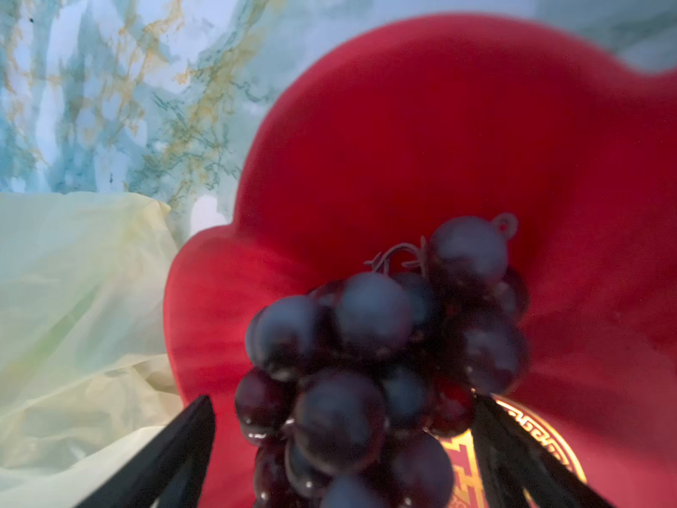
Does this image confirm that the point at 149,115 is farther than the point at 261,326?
Yes

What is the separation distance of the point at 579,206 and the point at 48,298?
0.221 metres

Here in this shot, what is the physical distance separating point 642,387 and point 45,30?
405 millimetres

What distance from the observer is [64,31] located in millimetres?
210

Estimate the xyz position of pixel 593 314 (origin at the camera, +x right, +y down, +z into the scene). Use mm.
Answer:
(74, 17, 82)

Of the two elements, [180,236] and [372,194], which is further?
[180,236]

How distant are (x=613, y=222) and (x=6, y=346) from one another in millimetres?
239

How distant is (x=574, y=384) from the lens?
0.089m

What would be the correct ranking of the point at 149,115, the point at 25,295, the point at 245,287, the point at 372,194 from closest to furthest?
the point at 372,194
the point at 245,287
the point at 25,295
the point at 149,115

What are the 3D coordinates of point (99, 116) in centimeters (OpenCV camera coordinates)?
(-17.8, -9.6, 21.0)

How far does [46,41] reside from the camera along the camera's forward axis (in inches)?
9.01

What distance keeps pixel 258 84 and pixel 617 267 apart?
14.3cm

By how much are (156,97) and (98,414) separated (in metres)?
0.178

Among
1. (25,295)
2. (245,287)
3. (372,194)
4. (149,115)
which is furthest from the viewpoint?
(149,115)

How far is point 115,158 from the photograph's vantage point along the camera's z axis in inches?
8.32

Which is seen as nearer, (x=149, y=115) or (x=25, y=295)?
(x=25, y=295)

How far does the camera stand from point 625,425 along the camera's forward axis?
0.084 m

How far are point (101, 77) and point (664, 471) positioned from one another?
0.334 m

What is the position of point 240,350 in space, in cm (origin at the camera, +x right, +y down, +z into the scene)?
(-4.3, 4.0, 12.7)

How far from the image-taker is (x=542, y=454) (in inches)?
2.56

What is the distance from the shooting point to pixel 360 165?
0.074 metres

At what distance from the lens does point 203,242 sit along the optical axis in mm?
93

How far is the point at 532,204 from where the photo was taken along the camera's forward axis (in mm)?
65
